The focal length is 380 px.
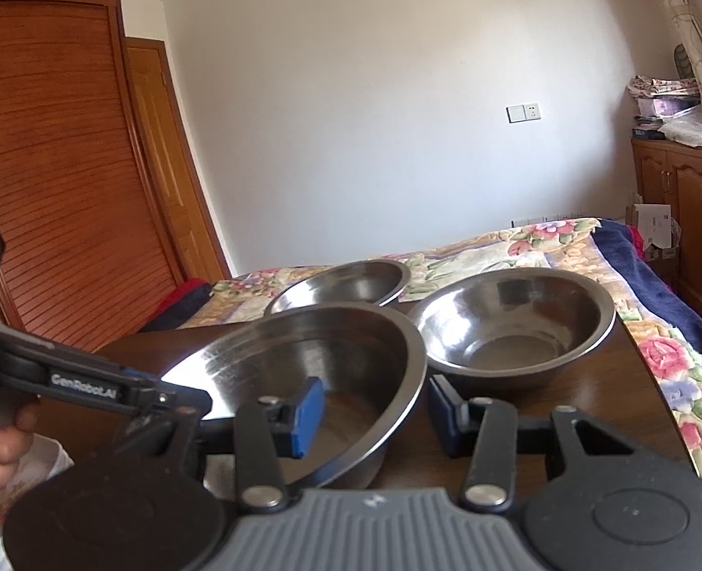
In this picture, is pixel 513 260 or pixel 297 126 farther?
pixel 297 126

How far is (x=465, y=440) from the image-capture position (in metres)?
0.09

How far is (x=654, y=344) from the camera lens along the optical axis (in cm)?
52.2

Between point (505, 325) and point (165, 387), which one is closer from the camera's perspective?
point (165, 387)

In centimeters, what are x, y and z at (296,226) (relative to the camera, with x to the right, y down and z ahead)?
(-32.8, -35.8, 227.9)

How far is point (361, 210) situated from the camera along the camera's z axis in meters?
2.13

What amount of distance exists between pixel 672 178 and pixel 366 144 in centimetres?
156.2

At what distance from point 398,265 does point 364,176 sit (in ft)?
5.92

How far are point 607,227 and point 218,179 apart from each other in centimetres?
217.3

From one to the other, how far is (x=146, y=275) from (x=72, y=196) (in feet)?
1.33

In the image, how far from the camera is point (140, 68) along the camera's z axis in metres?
1.80

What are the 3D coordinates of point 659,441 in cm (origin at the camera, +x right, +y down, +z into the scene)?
(14.8, 7.5, 12.8)

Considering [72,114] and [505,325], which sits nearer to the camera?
[505,325]

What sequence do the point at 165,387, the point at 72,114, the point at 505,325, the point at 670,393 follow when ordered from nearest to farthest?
1. the point at 165,387
2. the point at 505,325
3. the point at 670,393
4. the point at 72,114

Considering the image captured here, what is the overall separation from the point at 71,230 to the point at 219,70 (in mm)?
1576

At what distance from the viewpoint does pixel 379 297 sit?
1.109ft

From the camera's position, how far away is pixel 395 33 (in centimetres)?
168.3

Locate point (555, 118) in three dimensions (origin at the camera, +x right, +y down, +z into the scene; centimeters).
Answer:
(103.2, -86.9, 162.1)

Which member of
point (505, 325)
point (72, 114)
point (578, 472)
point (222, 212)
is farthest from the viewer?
point (222, 212)

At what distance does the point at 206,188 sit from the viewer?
7.726ft

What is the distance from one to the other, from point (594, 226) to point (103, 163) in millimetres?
1651

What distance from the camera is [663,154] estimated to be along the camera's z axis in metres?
1.21

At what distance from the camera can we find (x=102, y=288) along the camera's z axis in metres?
1.04
